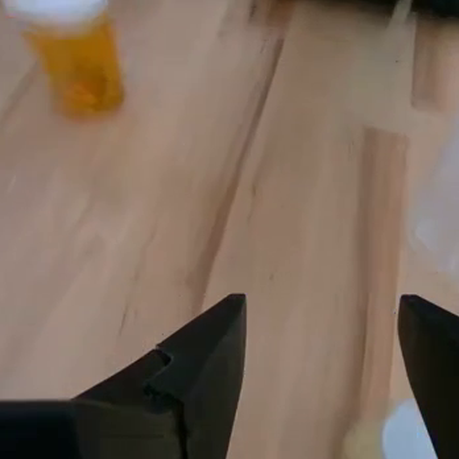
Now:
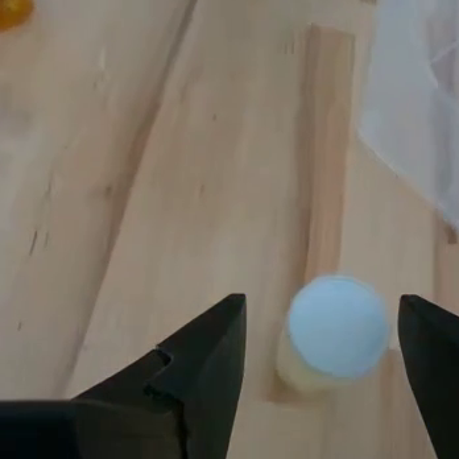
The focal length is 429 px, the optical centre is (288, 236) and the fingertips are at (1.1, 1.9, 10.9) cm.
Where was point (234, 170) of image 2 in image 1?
[300, 262]
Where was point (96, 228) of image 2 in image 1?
[179, 312]
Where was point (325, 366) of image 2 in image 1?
out of view
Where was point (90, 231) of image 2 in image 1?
[174, 314]
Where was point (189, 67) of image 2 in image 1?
[260, 160]
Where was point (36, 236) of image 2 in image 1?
[125, 316]
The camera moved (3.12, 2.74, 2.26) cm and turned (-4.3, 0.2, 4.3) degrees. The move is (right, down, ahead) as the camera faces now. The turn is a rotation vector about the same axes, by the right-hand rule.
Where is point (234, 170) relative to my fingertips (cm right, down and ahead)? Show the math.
Same point in image 1: (300, 262)
Lens distortion: small
Corrected for the turn = (300, 262) rotated by (4.3, -0.2, -4.3) degrees = (299, 229)
Disparity in x = 299 - 234 = 65 px
Pixels from centre = 299 - 288 = 11 px
Depth = (focal length * move right - pixels from centre * move ahead) / disparity = (429 * 3.12 - 11 * 2.26) / 65 = (1338.48 - 24.86) / 65 = 1313.62 / 65 = 20.2 cm
Right of the camera = (x - centre x) * depth / focal length = (234 - 288) * 20.2 / 429 = -2.5 cm
Down from the camera = (y - centre y) * depth / focal length = (170 - 236) * 20.2 / 429 = -3.1 cm
Offset = (right, down, depth) - fingertips = (-2.5, -3.1, 20.2) - (1.1, 1.9, 10.9) = (-3.6, -5.0, 9.3) cm
If I closed now, would that point be between the fingertips? no
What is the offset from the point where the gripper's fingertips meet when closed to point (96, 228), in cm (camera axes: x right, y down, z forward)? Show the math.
Same point in image 1: (179, 312)
Lens distortion: small
Corrected for the turn = (179, 312) rotated by (4.3, -0.2, -4.3) degrees = (183, 287)
Disparity in x = 183 - 96 = 87 px
Pixels from centre = 183 - 288 = -105 px
Depth = (focal length * move right - pixels from centre * move ahead) / disparity = (429 * 3.12 - (-105) * 2.26) / 87 = (1338.48 - (-237.3)) / 87 = 1575.78 / 87 = 18.1 cm
Right of the camera = (x - centre x) * depth / focal length = (96 - 288) * 18.1 / 429 = -8.1 cm
Down from the camera = (y - centre y) * depth / focal length = (228 - 236) * 18.1 / 429 = -0.3 cm
Offset = (right, down, depth) - fingertips = (-8.1, -0.3, 18.1) - (1.1, 1.9, 10.9) = (-9.2, -2.2, 7.2) cm
If I closed now, would that point be between the fingertips? no
